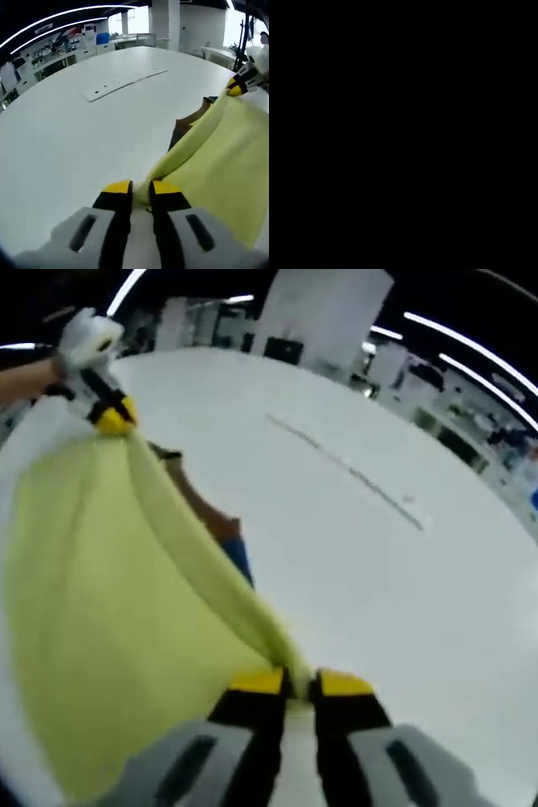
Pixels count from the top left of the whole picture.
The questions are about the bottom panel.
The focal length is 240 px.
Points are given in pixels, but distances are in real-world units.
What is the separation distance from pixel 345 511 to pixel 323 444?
14.5cm

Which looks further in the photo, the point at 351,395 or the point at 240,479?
the point at 351,395

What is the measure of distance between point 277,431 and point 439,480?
32.3cm

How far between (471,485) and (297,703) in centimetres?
64.5

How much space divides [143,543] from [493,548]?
0.47 metres

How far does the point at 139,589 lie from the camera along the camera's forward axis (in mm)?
123

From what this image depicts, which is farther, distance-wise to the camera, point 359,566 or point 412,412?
point 412,412

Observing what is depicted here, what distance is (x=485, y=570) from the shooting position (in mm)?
217

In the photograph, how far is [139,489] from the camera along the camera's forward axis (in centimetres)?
17.3

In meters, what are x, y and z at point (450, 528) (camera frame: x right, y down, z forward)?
(0.246, -0.019, 0.254)

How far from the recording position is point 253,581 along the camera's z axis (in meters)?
0.15

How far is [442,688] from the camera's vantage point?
11.3 cm

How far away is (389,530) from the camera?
217 mm

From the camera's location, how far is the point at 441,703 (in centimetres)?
10.5

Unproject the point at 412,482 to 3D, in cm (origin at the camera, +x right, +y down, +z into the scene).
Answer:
(22.0, -9.2, 31.1)

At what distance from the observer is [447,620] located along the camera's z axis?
15.6cm

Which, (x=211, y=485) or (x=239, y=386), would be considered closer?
(x=211, y=485)
